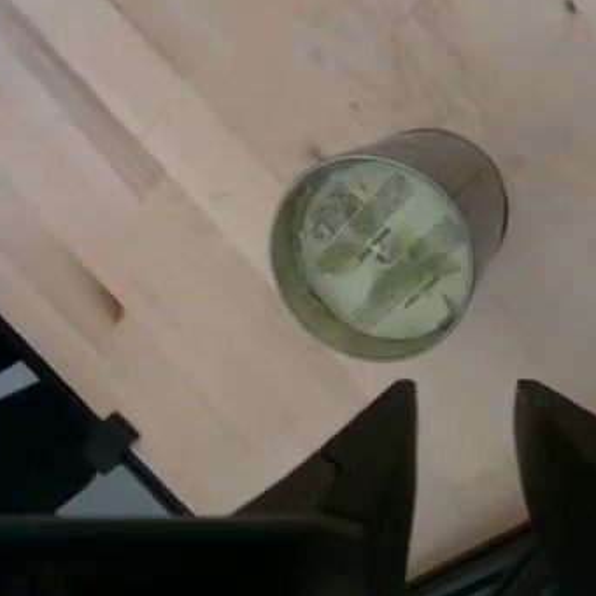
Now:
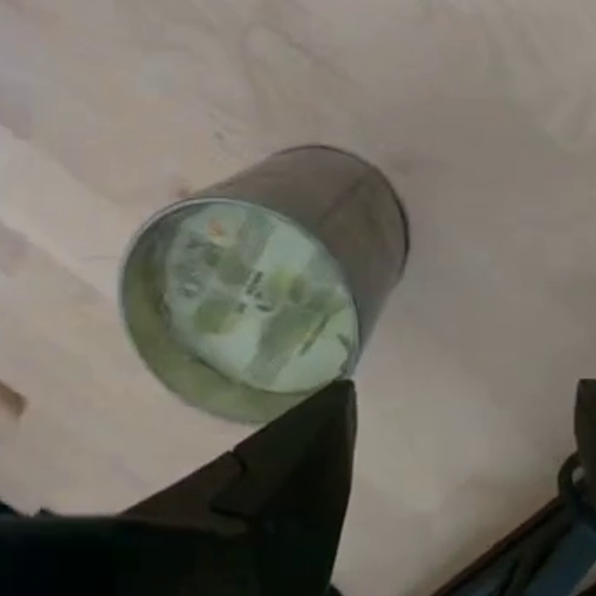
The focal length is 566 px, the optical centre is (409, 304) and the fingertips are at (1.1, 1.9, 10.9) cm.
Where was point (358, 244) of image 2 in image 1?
[479, 220]
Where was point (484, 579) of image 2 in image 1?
[503, 554]
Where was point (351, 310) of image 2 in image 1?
[463, 274]
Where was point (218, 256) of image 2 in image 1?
[355, 208]
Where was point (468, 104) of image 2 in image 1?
[587, 117]
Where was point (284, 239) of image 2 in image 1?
[418, 203]
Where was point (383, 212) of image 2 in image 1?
[494, 198]
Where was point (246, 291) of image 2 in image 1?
[371, 243]
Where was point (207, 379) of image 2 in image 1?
[319, 312]
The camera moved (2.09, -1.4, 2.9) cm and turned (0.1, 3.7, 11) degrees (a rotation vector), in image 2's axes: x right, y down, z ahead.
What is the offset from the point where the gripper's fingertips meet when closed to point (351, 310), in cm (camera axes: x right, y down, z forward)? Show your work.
Same point in image 1: (463, 274)
Lens distortion: small
Corrected for the turn = (463, 274) rotated by (-0.1, -3.7, -11) degrees = (420, 269)
Parallax in x = 420 − 351 = 69 px
Pixels from centre = 420 − 409 = 11 px
Depth = (focal length × move right − pixels from centre × move ahead) ÷ parallax = (566 × 2.09 − 11 × 2.9) ÷ 69 = (1182.94 − 31.9) ÷ 69 = 1151.04 ÷ 69 = 16.7 cm
Right of the camera = (x − centre x) × depth ÷ focal length = (351 − 409) × 16.7 ÷ 566 = -1.7 cm
Down from the camera = (y − centre y) × depth ÷ focal length = (310 − 304) × 16.7 ÷ 566 = 0.2 cm
From the fingertips = (right, down, depth) − fingertips = (-1.7, 0.2, 16.7) − (1.1, 1.9, 10.9) = (-2.8, -1.7, 5.8) cm
Would closing now pinch that exact spot? no
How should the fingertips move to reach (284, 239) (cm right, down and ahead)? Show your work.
Same point in image 1: (418, 203)
Lens distortion: small
Corrected for the turn = (418, 203) rotated by (-0.1, -3.7, -11) degrees = (362, 207)
Parallax in x = 362 − 284 = 78 px
Pixels from centre = 362 − 409 = -47 px
Depth = (focal length × move right − pixels from centre × move ahead) ÷ parallax = (566 × 2.09 − (-47) × 2.9) ÷ 78 = (1182.94 − (-136.3)) ÷ 78 = 1319.24 ÷ 78 = 16.9 cm
Right of the camera = (x − centre x) × depth ÷ focal length = (284 − 409) × 16.9 ÷ 566 = -3.7 cm
Down from the camera = (y − centre y) × depth ÷ focal length = (239 − 304) × 16.9 ÷ 566 = -1.9 cm
From the fingertips = (right, down, depth) − fingertips = (-3.7, -1.9, 16.9) − (1.1, 1.9, 10.9) = (-4.8, -3.8, 6.0) cm
Would closing now pinch that exact spot? no
